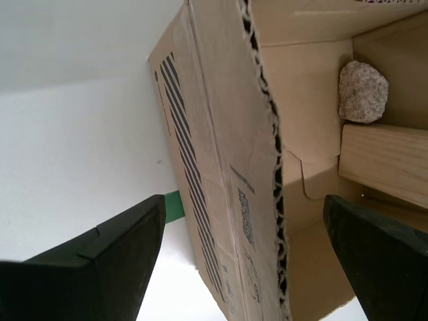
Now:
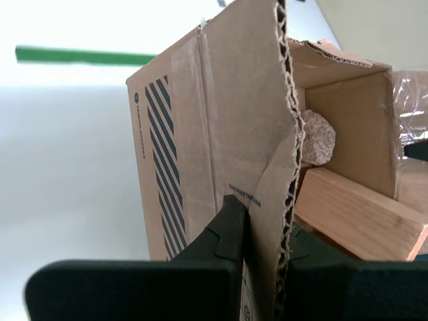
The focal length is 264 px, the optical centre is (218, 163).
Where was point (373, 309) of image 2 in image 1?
on the gripper
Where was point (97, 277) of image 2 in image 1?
on the gripper
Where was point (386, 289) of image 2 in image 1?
on the gripper
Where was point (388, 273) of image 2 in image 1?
on the gripper
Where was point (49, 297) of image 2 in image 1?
on the gripper
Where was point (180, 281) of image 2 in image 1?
on the gripper
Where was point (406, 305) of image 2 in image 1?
on the gripper
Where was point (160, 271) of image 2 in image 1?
on the gripper
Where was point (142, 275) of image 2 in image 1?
on the gripper
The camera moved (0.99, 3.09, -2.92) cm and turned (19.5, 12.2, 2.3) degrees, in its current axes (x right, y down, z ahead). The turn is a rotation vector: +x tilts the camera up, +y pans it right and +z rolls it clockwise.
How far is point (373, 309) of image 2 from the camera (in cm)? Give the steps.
Match in image 1: it moves with the camera, so can't triangulate
Depth ≈ 3.6 cm
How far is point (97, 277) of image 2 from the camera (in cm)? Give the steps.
Match in image 1: it moves with the camera, so can't triangulate
Depth ≈ 3.4 cm
